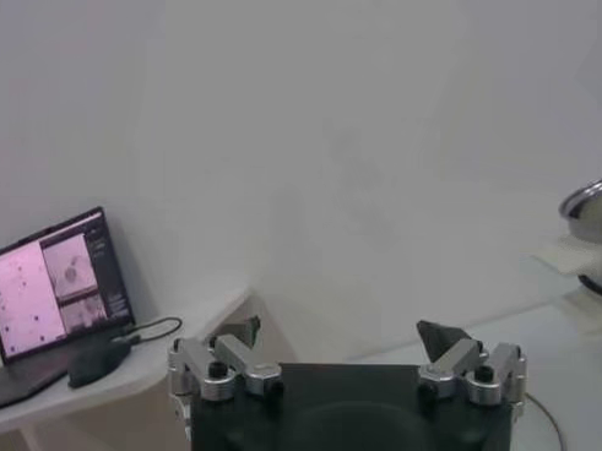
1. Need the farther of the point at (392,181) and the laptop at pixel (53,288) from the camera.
laptop at pixel (53,288)
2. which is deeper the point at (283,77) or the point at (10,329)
point at (10,329)
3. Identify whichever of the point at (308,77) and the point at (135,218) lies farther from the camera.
point at (135,218)
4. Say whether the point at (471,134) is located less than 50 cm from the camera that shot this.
no
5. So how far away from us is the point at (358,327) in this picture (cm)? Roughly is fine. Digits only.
77
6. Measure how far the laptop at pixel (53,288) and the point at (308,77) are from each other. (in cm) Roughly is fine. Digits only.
69
